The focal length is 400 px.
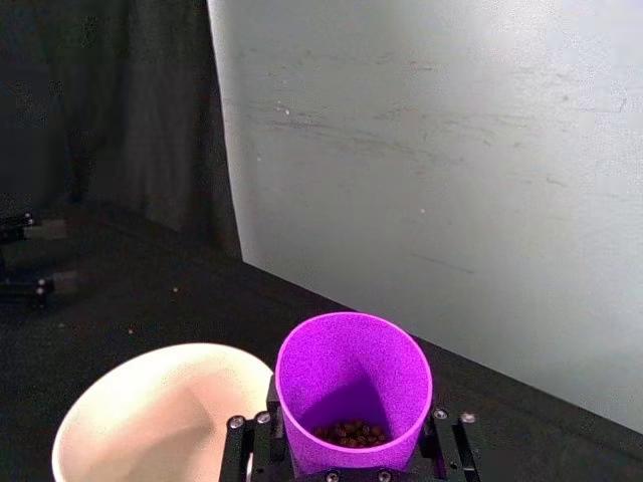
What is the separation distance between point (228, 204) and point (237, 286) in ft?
1.321

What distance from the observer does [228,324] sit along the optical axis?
1.506 ft

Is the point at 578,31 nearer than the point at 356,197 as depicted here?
Yes

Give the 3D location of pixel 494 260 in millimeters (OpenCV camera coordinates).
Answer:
(295, 32, 669)

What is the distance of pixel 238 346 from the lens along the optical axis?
16.76 inches

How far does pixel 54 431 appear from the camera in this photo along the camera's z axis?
0.325m

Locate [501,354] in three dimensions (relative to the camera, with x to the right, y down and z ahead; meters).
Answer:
(0.331, 0.207, 0.718)

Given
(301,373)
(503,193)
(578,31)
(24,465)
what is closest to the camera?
(301,373)

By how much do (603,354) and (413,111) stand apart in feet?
1.620

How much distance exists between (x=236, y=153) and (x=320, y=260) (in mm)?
334

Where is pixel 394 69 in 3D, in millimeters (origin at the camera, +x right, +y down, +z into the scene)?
(125, -292, 668)

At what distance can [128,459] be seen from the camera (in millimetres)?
278

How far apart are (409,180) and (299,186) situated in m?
0.260

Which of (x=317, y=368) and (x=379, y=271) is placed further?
(x=379, y=271)

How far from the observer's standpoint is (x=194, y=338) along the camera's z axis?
43.6cm

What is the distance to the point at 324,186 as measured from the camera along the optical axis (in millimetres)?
834

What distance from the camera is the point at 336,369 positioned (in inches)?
6.52

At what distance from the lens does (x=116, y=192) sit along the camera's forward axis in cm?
86.8

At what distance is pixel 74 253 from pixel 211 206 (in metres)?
0.338

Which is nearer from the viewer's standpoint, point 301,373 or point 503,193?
point 301,373

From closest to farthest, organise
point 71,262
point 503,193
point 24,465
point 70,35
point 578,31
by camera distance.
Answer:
point 24,465, point 578,31, point 71,262, point 503,193, point 70,35

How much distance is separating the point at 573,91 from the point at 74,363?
2.257 ft

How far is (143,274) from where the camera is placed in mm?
553
